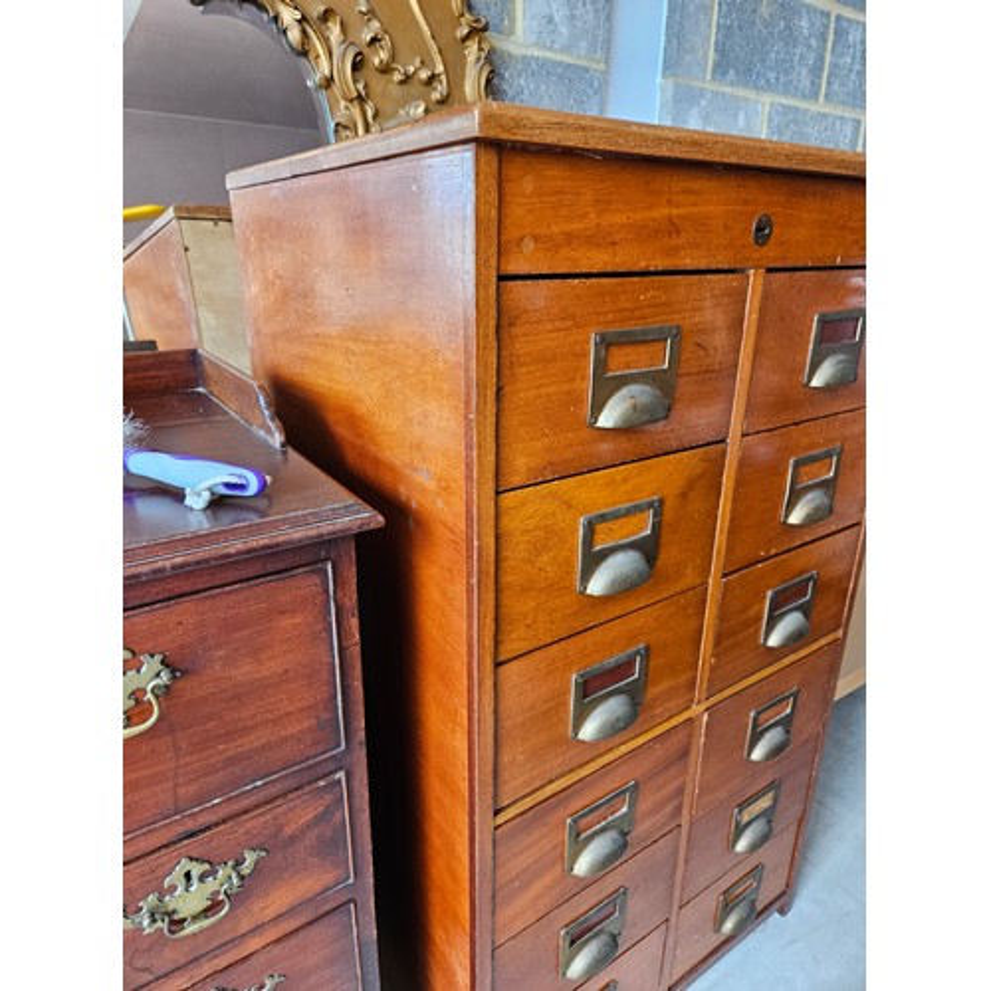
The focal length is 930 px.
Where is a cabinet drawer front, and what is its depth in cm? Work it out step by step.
Pixel: (666, 215)
Endpoints: (500, 211), (861, 222)
Size in pixels = √((861 - 500)² + (222 - 211)²) = 361 px
True size ≈ 46.0 cm
Distance = focal length × true size / size in pixels = 930 × 46.0 / 361 = 118.5 cm
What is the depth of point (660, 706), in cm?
157.5
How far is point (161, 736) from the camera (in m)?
1.163
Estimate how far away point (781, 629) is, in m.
1.717
